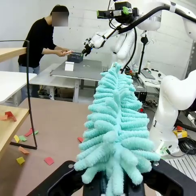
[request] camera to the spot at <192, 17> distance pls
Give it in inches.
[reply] 19.5 in
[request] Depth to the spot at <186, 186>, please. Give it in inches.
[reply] 2.6 in
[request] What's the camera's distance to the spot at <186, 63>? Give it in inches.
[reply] 125.4 in
